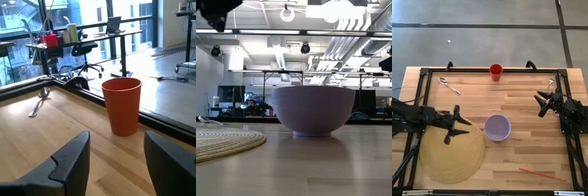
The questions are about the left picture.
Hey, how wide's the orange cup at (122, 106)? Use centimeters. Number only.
6.5
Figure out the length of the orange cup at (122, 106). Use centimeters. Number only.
12.2
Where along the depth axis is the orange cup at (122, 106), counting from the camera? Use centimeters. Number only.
37.8
